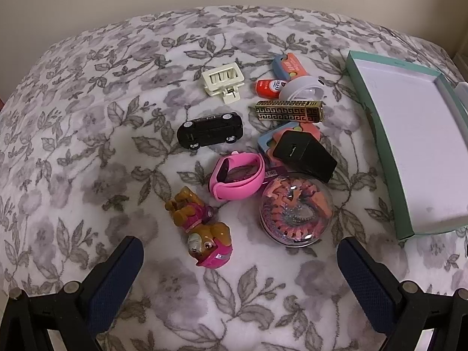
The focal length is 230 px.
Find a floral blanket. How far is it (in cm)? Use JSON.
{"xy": [80, 162], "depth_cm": 26.6}
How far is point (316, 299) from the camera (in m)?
0.183
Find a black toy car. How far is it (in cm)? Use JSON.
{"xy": [216, 129], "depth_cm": 24.7}
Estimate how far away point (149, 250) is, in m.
0.212
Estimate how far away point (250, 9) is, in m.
0.426
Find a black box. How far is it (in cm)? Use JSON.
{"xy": [300, 150], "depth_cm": 19.3}
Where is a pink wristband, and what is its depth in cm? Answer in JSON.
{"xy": [238, 189], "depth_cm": 20.2}
